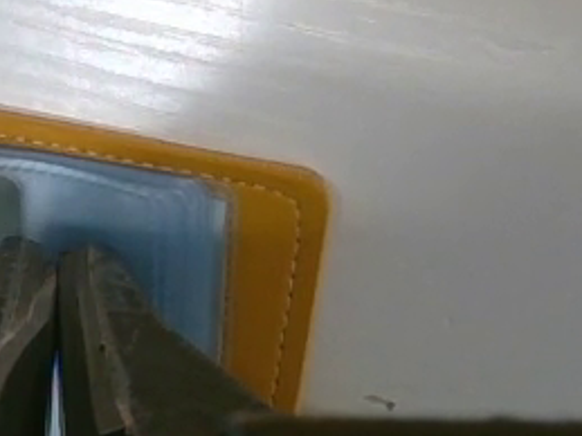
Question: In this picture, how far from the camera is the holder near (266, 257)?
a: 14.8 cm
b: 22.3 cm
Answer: a

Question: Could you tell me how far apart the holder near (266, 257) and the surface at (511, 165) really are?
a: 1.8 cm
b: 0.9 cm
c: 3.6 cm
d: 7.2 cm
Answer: c

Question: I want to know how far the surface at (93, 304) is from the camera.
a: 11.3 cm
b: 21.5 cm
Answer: a

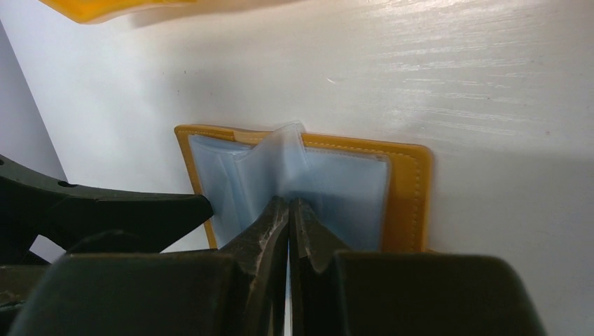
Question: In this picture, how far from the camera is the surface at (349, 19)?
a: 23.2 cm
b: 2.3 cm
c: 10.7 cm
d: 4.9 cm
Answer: c

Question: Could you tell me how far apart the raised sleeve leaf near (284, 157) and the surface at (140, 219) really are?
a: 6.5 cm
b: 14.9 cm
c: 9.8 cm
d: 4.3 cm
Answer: c

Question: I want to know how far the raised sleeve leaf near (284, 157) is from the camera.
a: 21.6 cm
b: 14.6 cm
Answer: b

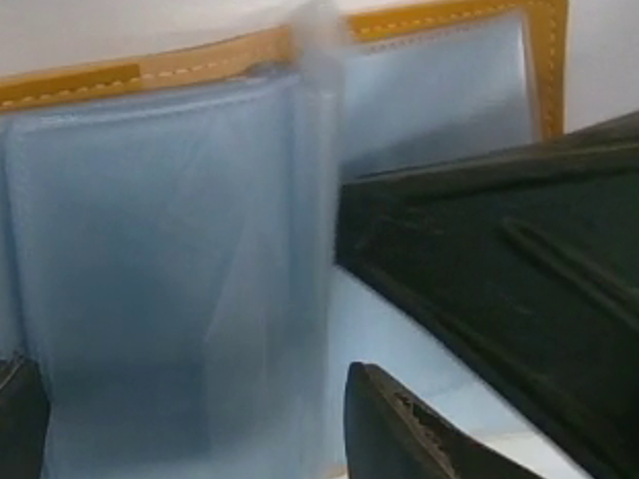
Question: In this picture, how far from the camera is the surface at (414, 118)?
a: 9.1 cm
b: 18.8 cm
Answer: b

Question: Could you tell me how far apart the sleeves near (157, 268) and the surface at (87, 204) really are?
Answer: 1.7 cm.

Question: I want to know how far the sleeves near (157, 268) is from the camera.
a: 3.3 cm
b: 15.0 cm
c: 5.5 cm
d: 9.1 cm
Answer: b

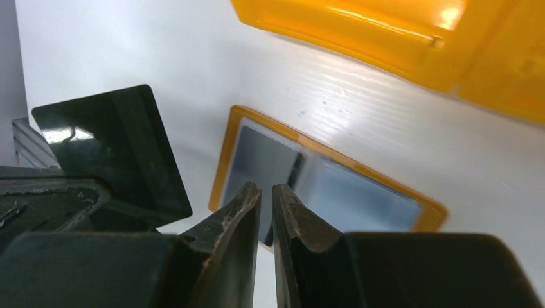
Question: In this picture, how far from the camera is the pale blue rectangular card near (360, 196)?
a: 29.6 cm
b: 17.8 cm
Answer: b

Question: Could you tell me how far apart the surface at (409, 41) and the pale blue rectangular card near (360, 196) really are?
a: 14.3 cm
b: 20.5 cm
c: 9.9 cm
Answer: c

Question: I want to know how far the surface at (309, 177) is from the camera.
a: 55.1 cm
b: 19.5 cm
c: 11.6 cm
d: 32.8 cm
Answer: b

